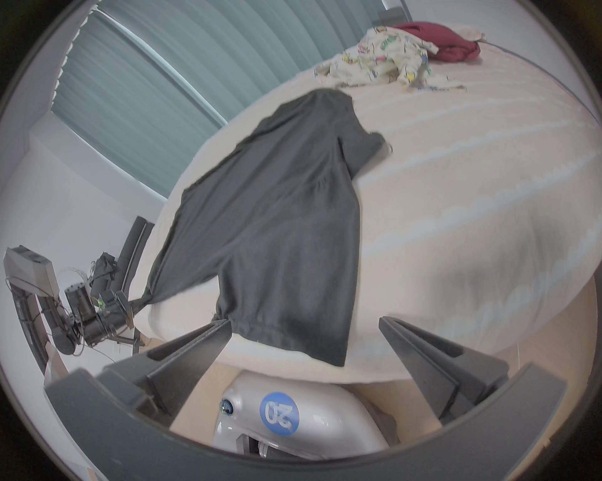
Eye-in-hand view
Q: Is pixel (162, 174) more in the foreground than pixel (351, 337)? Answer yes or no.
A: No
Q: how far is pixel (201, 341) from pixel (240, 309) in real life
Use centimeters.
A: Around 10.3 cm
Q: Tell me by how much pixel (240, 309) is farther from the camera than pixel (351, 346). Use centimeters.
A: Around 5.4 cm
